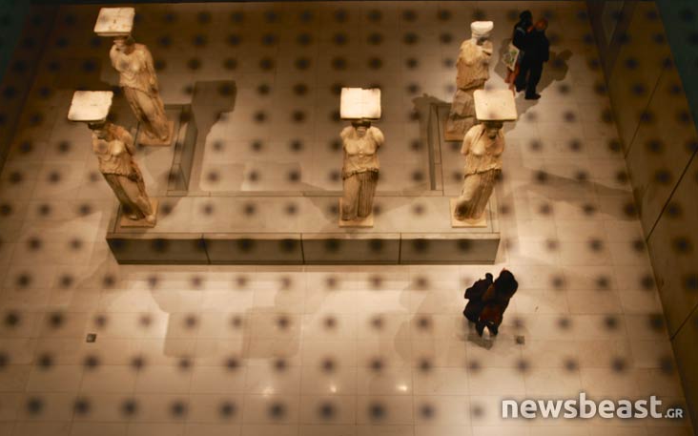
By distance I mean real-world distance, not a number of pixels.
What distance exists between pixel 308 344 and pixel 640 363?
409cm

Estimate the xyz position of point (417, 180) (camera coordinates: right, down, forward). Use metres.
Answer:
(0.97, -0.53, 10.33)

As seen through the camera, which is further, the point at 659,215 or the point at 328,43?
the point at 328,43

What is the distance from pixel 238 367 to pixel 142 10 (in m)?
6.69

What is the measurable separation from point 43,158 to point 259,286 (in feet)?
13.0

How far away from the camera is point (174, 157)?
10080 mm

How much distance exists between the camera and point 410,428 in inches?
334

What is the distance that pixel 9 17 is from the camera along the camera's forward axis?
10847mm

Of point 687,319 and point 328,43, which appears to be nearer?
point 687,319

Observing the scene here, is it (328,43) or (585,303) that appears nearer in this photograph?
(585,303)

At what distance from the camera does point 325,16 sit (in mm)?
12164

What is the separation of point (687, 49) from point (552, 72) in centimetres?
305

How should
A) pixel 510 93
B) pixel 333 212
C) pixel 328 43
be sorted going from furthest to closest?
1. pixel 328 43
2. pixel 333 212
3. pixel 510 93

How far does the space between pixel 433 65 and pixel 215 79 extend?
347 cm

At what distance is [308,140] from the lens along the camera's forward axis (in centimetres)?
1077

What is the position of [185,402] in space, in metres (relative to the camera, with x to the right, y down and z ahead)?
(-1.97, 2.21, 8.70)

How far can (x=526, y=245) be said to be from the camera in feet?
32.1

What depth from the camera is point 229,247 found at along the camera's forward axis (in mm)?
9470

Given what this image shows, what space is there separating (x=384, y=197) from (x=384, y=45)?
343cm

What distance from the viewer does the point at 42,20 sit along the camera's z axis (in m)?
11.8

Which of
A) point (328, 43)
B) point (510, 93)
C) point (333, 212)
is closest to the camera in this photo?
point (510, 93)

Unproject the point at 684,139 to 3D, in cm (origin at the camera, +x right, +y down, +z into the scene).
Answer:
(392, -91, 846)

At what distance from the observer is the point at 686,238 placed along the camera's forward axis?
8466 millimetres
